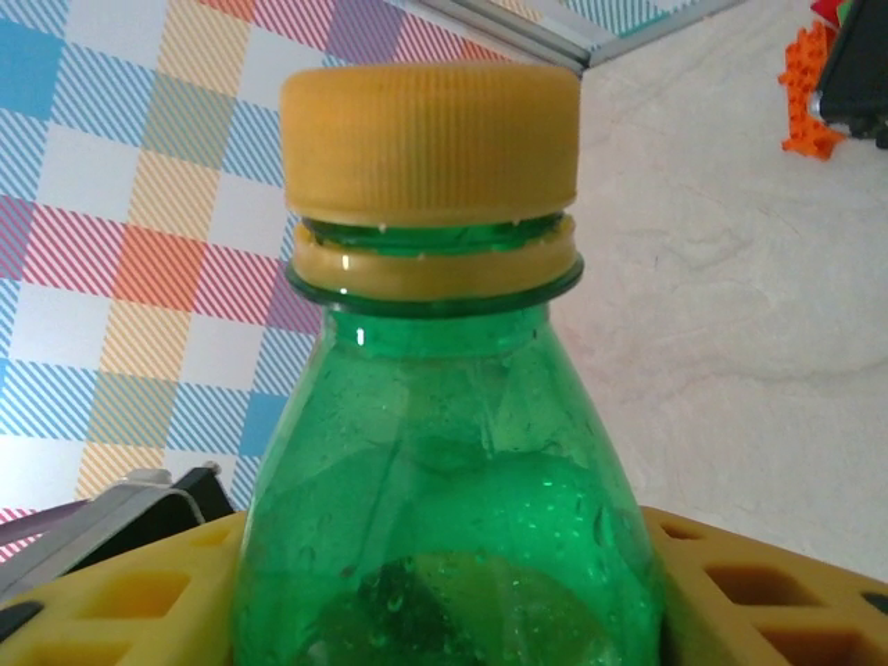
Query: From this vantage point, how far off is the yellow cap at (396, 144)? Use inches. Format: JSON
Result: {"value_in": 2.2}
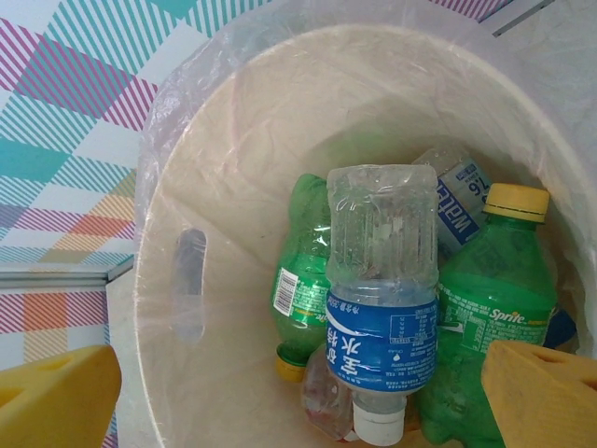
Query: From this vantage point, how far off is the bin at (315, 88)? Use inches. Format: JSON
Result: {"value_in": 8.9}
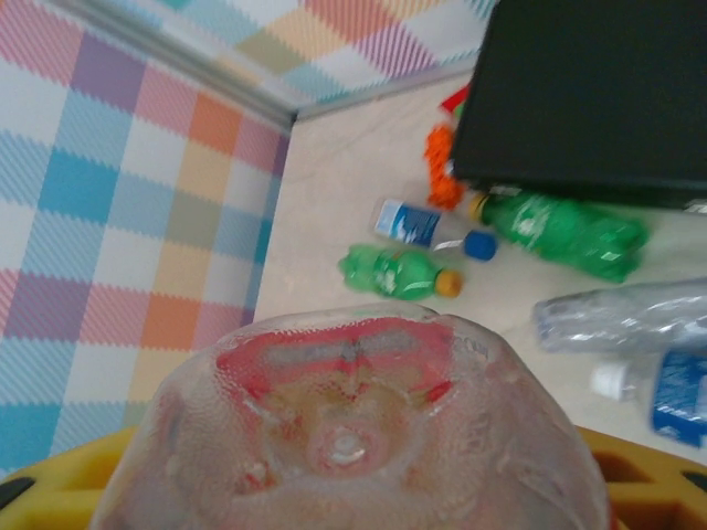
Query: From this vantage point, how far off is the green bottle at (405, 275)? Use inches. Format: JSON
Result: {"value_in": 18.9}
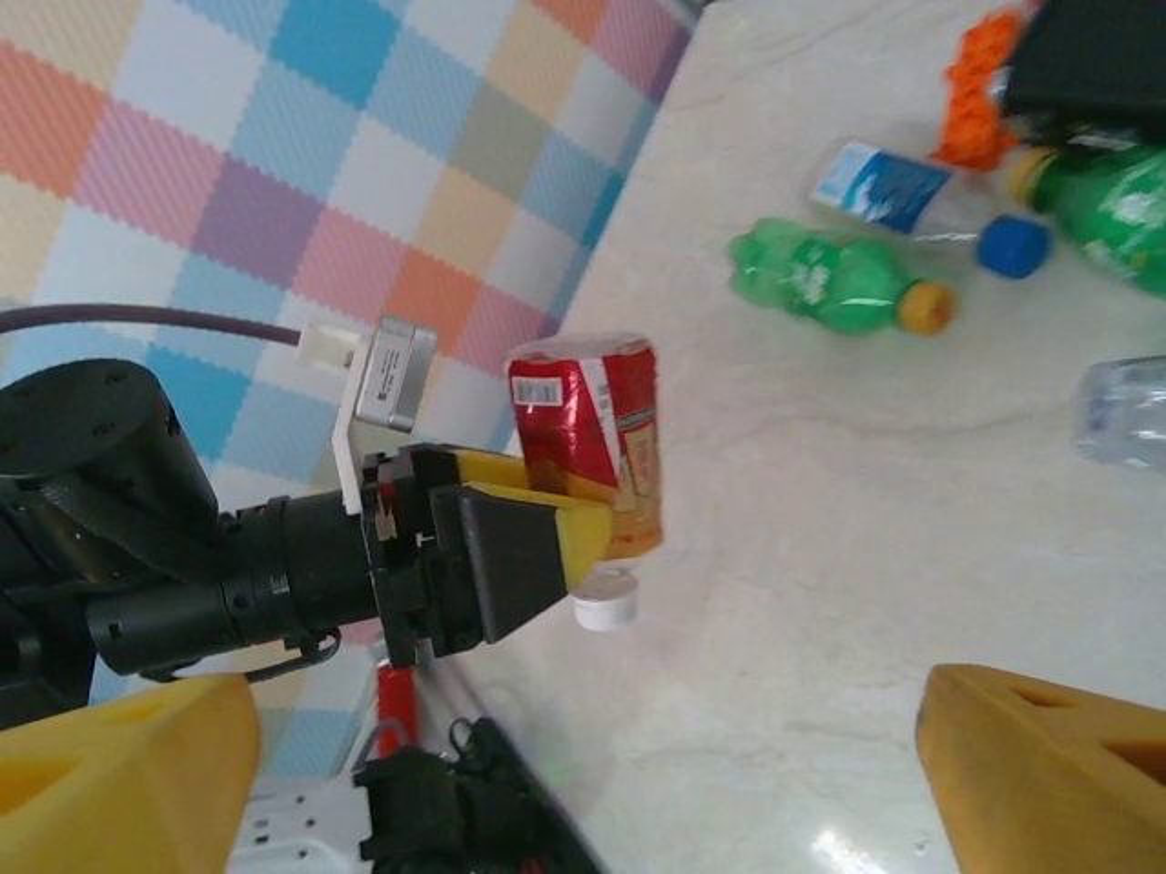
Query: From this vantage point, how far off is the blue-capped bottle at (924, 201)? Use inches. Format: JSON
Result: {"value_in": 15.9}
